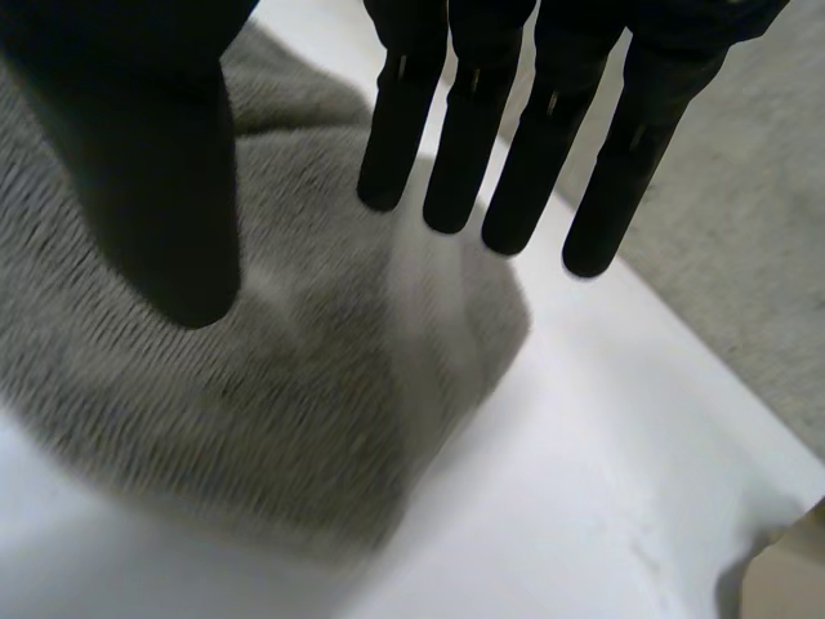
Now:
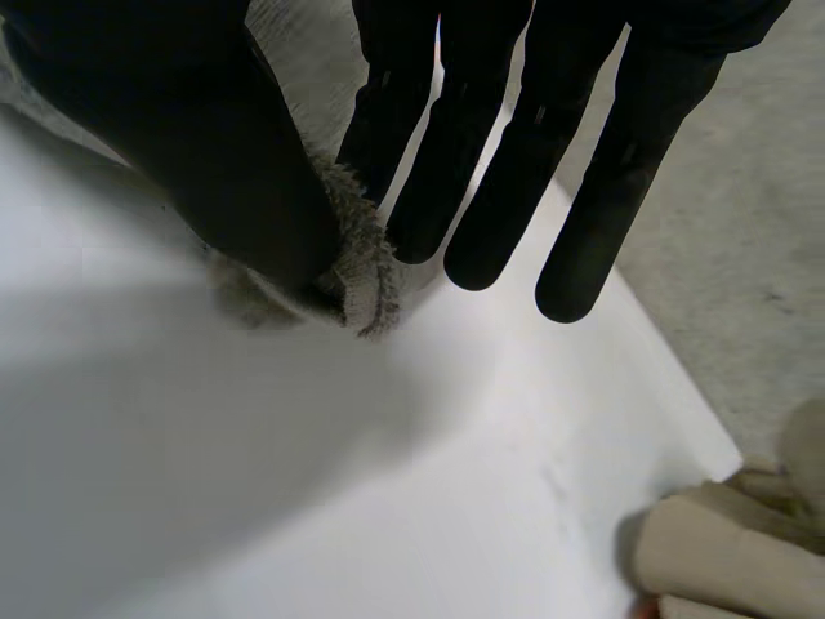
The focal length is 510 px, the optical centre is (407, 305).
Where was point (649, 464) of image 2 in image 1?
[732, 508]
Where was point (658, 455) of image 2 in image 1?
[739, 495]
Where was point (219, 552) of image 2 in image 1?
out of view
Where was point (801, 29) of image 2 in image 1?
[797, 43]
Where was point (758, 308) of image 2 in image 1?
[811, 316]
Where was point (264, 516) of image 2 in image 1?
out of view
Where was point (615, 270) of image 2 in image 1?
[656, 297]
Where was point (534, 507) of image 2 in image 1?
[631, 587]
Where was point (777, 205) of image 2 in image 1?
[810, 213]
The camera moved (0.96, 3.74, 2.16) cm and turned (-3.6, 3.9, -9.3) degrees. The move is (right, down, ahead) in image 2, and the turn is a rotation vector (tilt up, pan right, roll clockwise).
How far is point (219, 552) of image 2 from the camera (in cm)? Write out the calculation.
Match in image 1: out of view, so can't triangulate
Estimated depth ≈ 11.9 cm
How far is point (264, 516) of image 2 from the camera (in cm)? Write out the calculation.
Match in image 1: out of view, so can't triangulate
Estimated depth ≈ 13.1 cm
